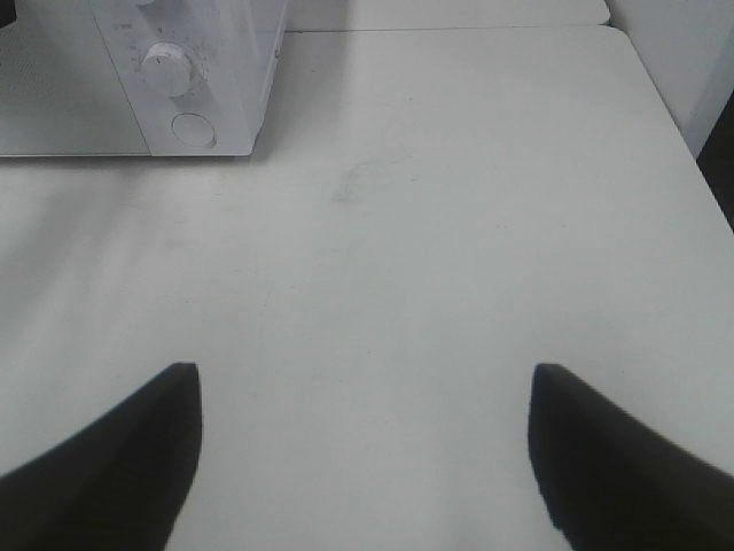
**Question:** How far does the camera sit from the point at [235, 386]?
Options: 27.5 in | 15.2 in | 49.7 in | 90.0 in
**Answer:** 15.2 in

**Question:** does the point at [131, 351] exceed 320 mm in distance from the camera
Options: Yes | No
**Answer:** Yes

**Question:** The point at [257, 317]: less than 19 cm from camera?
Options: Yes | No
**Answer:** No

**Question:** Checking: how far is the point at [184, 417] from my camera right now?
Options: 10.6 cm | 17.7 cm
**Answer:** 10.6 cm

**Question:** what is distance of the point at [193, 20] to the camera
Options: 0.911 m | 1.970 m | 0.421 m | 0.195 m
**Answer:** 0.421 m

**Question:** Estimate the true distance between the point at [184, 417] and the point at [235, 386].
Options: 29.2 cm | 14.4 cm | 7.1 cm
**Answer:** 29.2 cm

